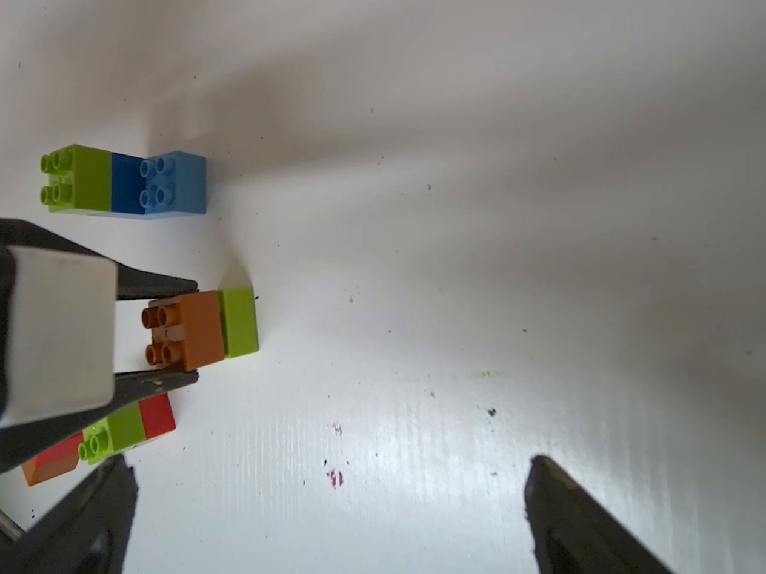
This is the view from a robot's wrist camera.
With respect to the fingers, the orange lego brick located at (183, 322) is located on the left.
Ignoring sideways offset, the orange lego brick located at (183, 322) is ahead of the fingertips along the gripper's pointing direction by 9 cm.
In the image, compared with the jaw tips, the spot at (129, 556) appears lower.
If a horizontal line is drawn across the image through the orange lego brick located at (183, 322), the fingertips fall below it.
